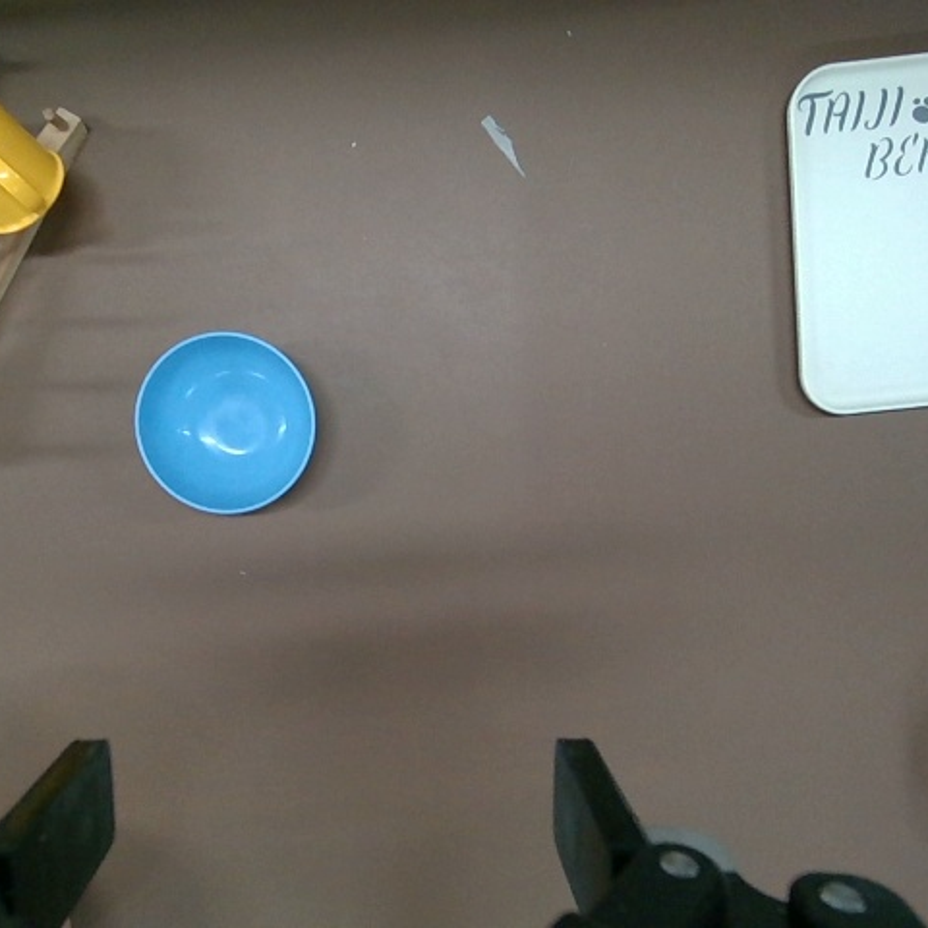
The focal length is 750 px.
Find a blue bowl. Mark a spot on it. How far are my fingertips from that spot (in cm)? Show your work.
Where the fingertips would meet: at (336, 755), depth ≈ 16.4 cm
Blue bowl: at (225, 401), depth ≈ 59.1 cm
Ahead = object depth - fingertip depth = 59.1 - 16.4 = 42.7 cm
Right of the fingertips ≈ -11.4 cm
Down from the fingertips ≈ -11.9 cm
Straight-line distance = √(ahead² + right² + down²) = √(42.7² + (-11.4)² + (-11.9)²) = 45.8 cm
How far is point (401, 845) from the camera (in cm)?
62.9
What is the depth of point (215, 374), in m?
0.583
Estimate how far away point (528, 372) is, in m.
0.592
